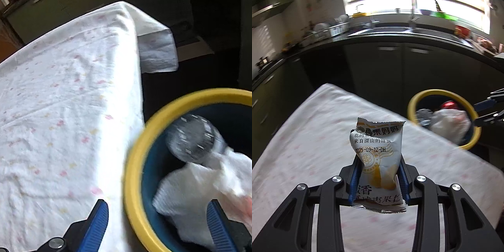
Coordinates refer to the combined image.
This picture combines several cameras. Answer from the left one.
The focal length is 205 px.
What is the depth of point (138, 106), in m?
0.30
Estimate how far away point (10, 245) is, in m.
0.17
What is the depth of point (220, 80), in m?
1.07
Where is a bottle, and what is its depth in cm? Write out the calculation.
Pixel: (193, 138)
Edge pixels: (173, 122), (209, 154)
Size in pixels = sqrt((209 - 173)**2 + (154 - 122)**2) = 48 px
Real size ~ 6.1 cm
Distance from the camera = focal length * real size / size in pixels = 205 * 6.1 / 48 = 26.1 cm
